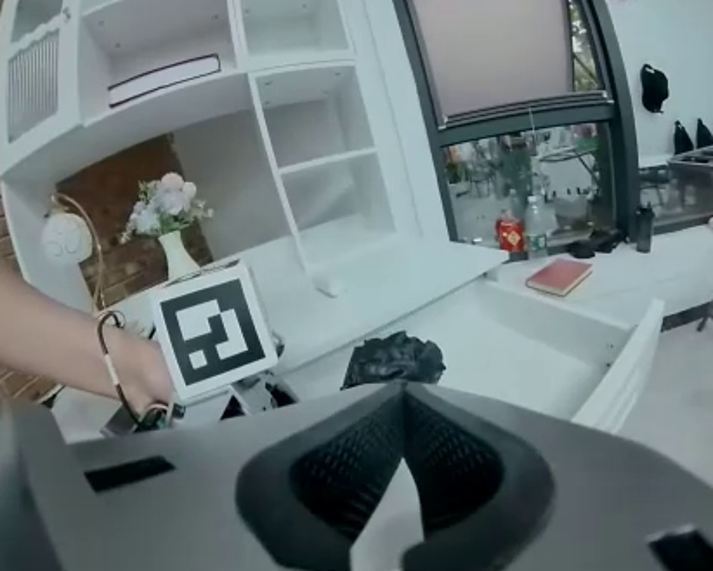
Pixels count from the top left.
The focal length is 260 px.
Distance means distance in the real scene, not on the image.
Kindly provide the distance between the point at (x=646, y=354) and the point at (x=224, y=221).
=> 54.8 inches
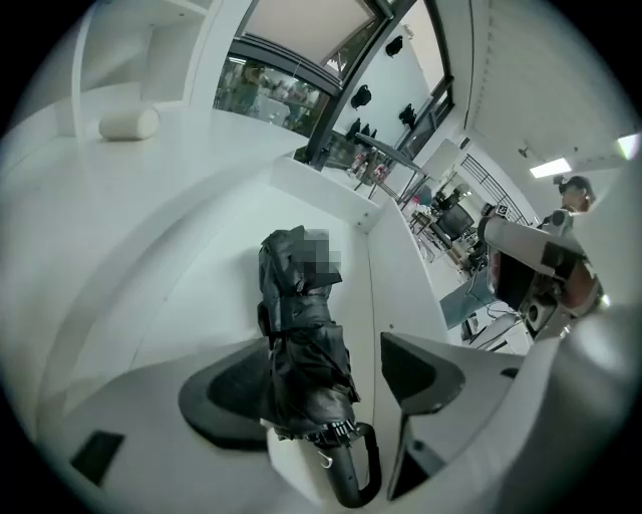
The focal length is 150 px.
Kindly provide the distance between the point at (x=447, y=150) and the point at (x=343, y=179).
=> 100.5 inches
